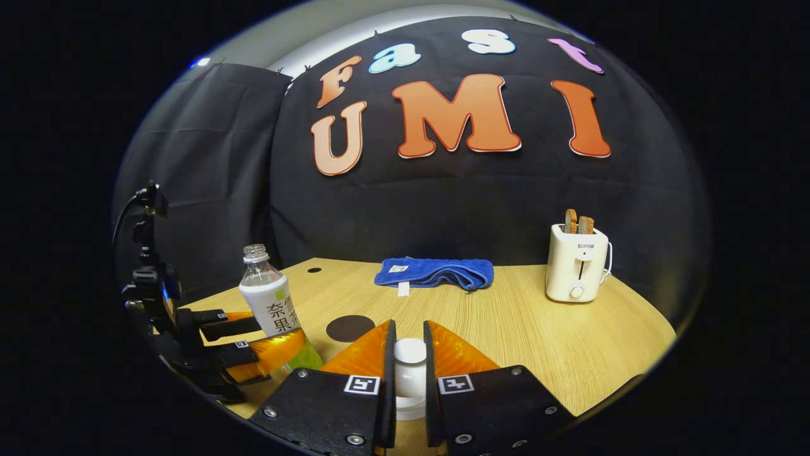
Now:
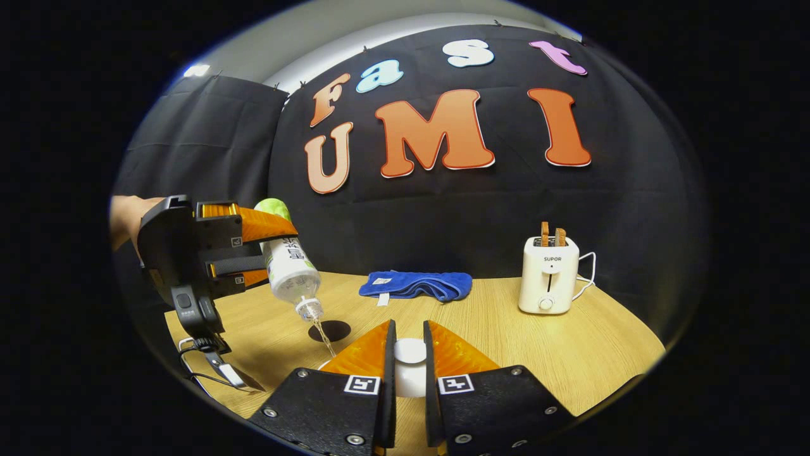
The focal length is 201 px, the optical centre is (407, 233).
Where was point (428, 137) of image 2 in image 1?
[451, 118]
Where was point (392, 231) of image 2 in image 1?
[409, 215]
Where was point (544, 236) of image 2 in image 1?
[571, 223]
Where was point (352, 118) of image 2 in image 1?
[365, 97]
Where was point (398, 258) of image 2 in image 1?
[414, 243]
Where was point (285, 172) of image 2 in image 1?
[289, 154]
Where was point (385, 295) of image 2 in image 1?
[404, 284]
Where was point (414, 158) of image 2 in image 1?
[436, 138]
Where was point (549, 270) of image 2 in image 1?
[582, 257]
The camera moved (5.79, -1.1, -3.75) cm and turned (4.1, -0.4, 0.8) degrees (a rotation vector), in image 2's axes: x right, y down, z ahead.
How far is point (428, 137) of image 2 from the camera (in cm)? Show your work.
Same point in image 1: (451, 118)
Lens distortion: too large to triangulate
Depth ≈ 52.8 cm
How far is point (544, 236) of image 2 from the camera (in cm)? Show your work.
Same point in image 1: (571, 223)
Lens distortion: too large to triangulate
Depth ≈ 34.1 cm
